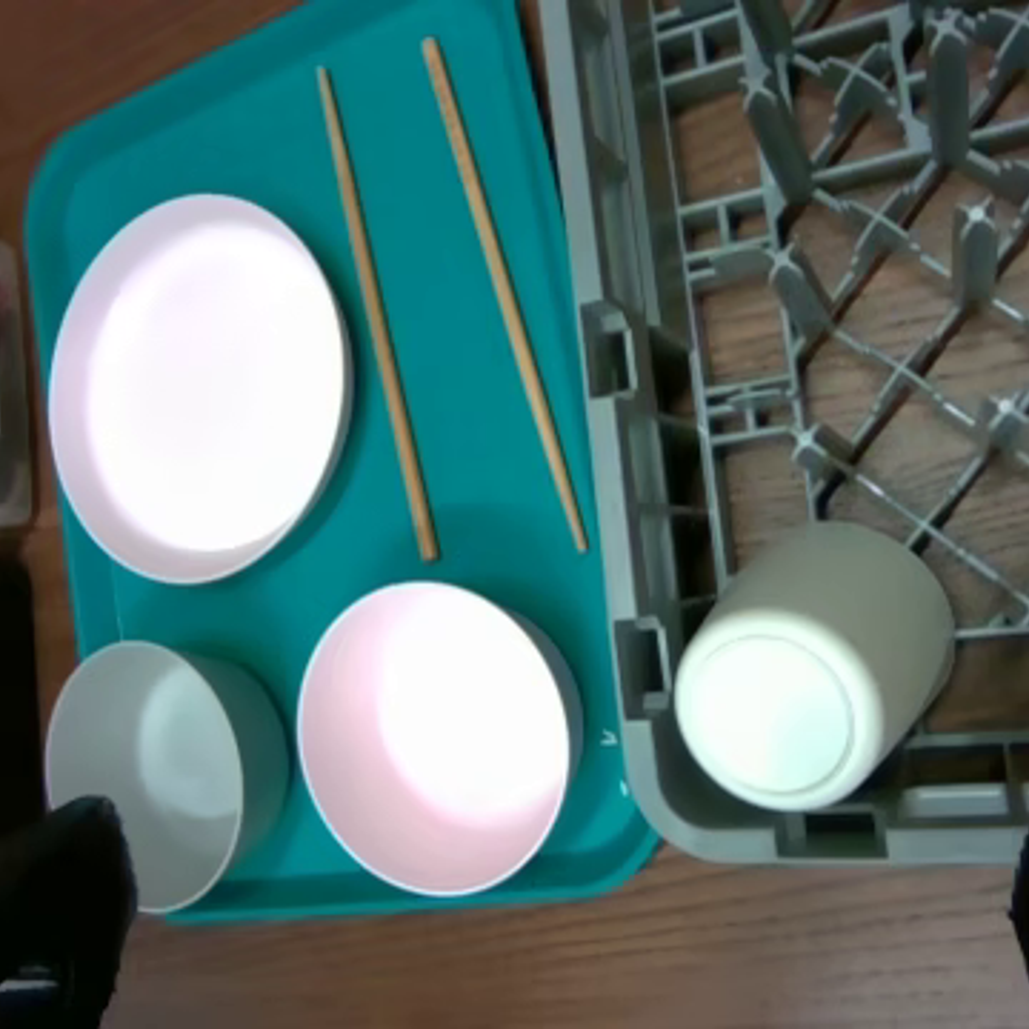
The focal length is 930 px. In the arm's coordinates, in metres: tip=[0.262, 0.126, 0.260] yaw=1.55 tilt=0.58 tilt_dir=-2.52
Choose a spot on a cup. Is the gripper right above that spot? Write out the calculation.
Cup: pixel (807, 673)
Going straight down, the gripper lands at: (789, 662)
Error right in the picture ≈ 0.004 m
Error up in the picture ≈ -0.003 m
Picture right, in the arm's axes = (cos(yaw), sin(yaw)) = (cos(1.55), sin(1.55)) = (0.021, 1.000)
Picture up, in the arm's axes = (-sin(yaw), cos(yaw)) = (-1.000, 0.021)
Move = error right · picture right + error up · picture up = 0.004 · (0.021, 1.000) + (-0.003) · (-1.000, 0.021) = (0.003, 0.004) m
Goal = tip + move = (0.262, 0.126) + (0.003, 0.004) = (0.265, 0.130) m
Distance to move = √(0.003² + 0.004²) = 0.005 m
Lined up (within 0.02 m)? 0.005 < 0.02, so yes
